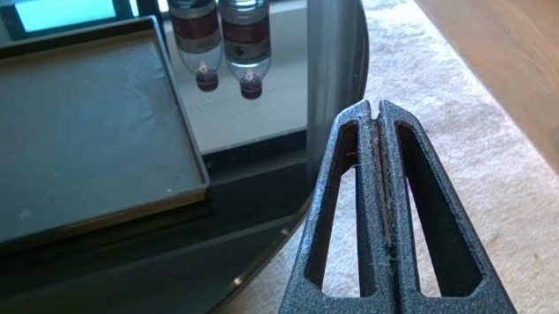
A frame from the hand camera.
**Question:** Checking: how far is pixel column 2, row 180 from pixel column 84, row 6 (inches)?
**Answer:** 10.1 in

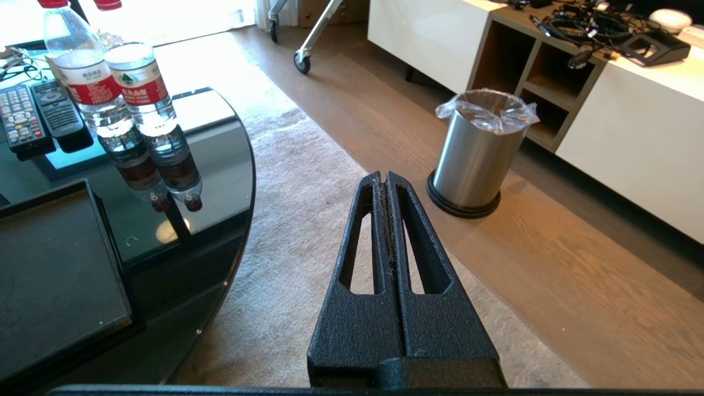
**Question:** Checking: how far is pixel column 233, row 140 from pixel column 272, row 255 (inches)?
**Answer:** 17.5 in

